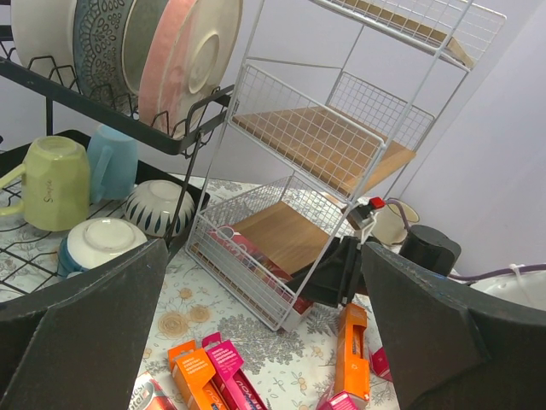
Prompt: To line up with the red carton at (240, 395), should the gripper slide right or left?
Response: Left.

Prompt: How do I get the orange toothpaste carton at (192, 369) to the location of the red carton at (240, 395)? Answer in camera directions: left/right, up/down, forward/back.
Response: 2.1 inches to the right; 1.0 inches down; 0.2 inches back.

